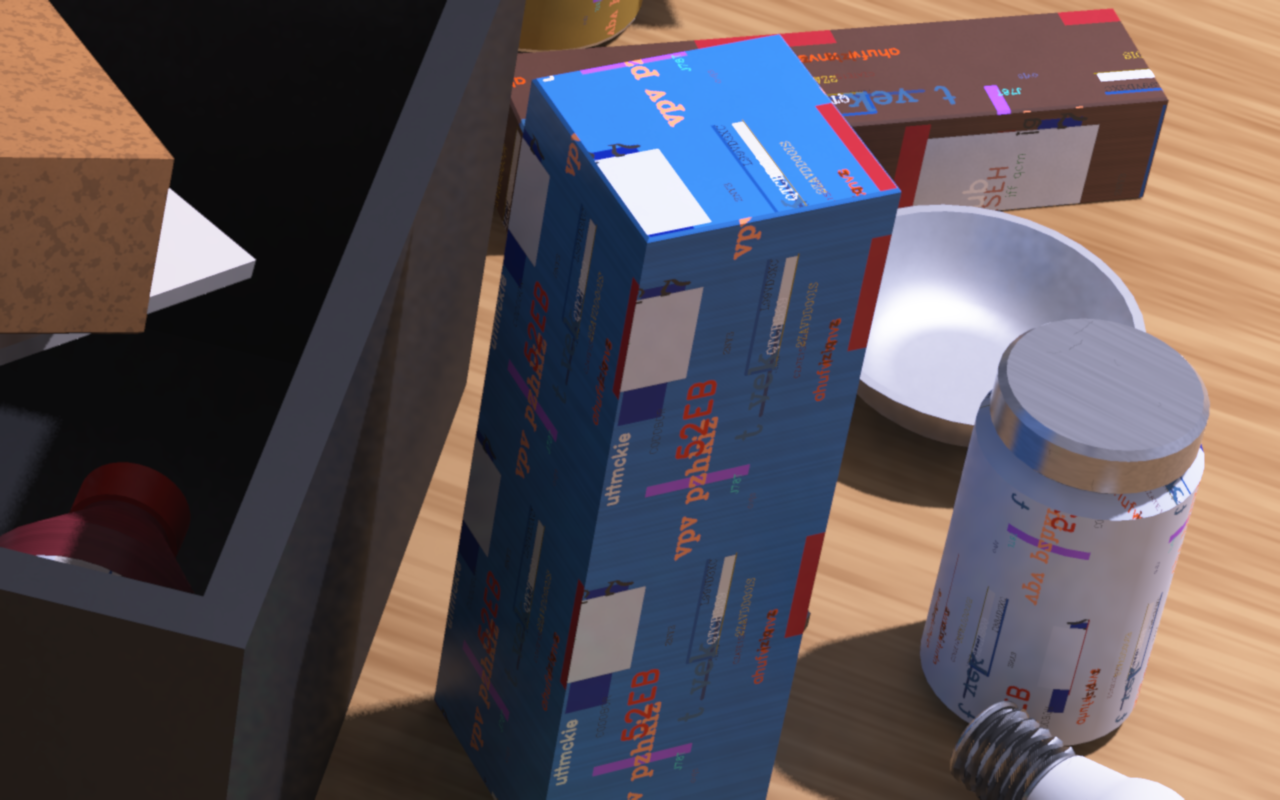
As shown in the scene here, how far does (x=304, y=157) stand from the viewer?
133.9cm

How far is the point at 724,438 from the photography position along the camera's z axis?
1.179 metres

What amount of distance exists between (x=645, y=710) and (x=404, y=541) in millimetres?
122

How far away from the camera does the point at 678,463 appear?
1.177 metres

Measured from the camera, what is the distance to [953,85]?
57.80 inches

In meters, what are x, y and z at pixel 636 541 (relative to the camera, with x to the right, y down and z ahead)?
(-0.001, 0.034, 1.189)

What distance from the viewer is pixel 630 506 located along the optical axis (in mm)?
1179

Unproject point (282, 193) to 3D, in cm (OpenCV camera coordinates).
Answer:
(-9.8, -5.7, 134.8)

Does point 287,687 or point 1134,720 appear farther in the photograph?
point 1134,720

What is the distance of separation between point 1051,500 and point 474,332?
203 millimetres

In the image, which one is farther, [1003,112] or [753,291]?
[1003,112]

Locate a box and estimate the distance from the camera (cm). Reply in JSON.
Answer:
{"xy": [661, 425], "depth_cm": 116.5}

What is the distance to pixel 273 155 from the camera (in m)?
1.340

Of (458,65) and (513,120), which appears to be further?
(513,120)

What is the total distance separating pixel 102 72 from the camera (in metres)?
1.175

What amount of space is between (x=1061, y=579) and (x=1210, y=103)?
0.320 meters

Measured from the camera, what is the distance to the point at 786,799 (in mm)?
1286

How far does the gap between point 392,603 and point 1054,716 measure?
18.0cm
